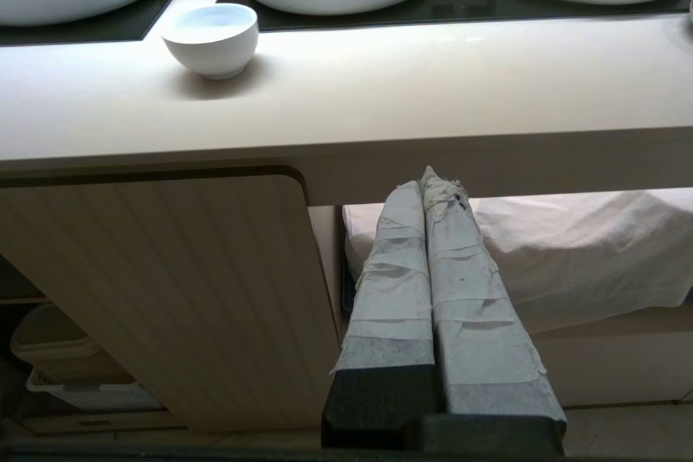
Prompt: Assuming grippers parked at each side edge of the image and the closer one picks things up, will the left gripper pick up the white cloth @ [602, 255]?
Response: no

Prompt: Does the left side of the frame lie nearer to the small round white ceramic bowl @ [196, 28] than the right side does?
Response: yes

